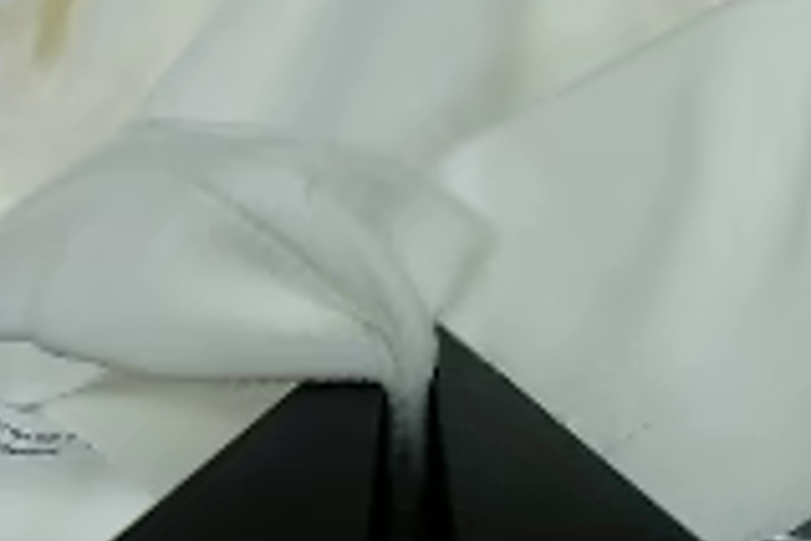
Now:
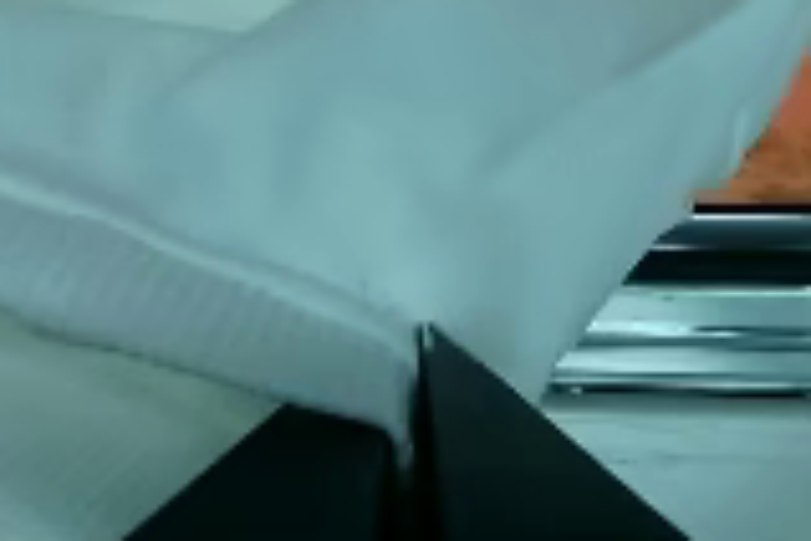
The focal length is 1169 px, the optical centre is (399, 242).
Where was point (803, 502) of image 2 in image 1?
out of view
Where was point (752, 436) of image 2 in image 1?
out of view
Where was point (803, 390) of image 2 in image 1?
out of view
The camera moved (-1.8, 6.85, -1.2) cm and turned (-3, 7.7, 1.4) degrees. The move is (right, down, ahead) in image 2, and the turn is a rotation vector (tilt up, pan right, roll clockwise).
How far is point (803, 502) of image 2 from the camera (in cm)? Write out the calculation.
Match in image 1: out of view, so can't triangulate
Estimated depth ≈ 39.1 cm
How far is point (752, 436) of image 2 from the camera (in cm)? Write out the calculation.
Match in image 1: out of view, so can't triangulate
Estimated depth ≈ 38.8 cm
